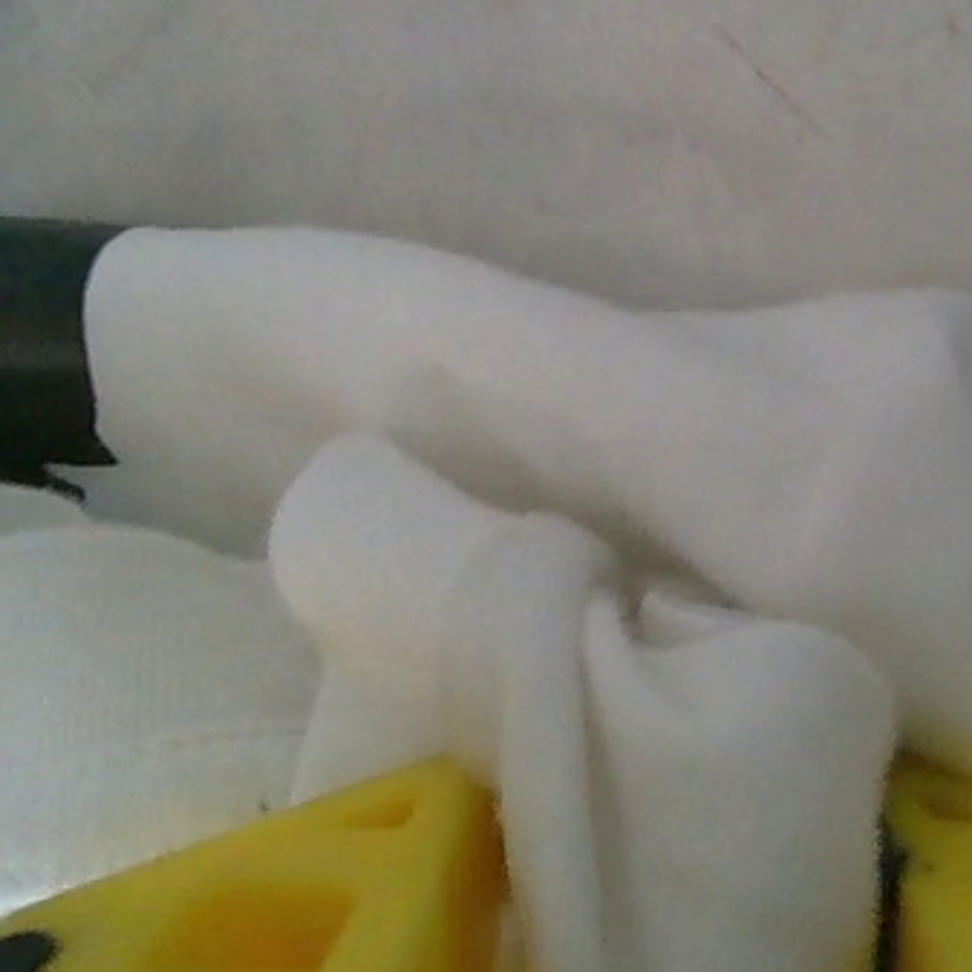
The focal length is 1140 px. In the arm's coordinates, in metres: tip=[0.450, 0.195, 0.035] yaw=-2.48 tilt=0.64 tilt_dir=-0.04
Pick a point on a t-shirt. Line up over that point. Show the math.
T-shirt: at (693, 673)
Going straight down, the gripper lands at: (668, 812)
Error right in the image: about 0.011 m
Error up in the image: about 0.018 m
Image right, in the arm's axes = (cos(yaw), sin(yaw)) = (cos(-2.48), sin(-2.48)) = (-0.789, -0.614)
Image up, in the arm's axes = (-sin(yaw), cos(yaw)) = (0.614, -0.789)
Move = error right * image right + error up * image up = 0.011 * (-0.789, -0.614) + 0.018 * (0.614, -0.789) = (0.002, -0.021) m
Goal = tip + move = (0.450, 0.195) + (0.002, -0.021) = (0.452, 0.174) m
Length of the move = sqrt(0.002^2 + (-0.021)^2) = 0.021 m
Already lined up (within 0.02 m)? 0.021 >= 0.02, so no
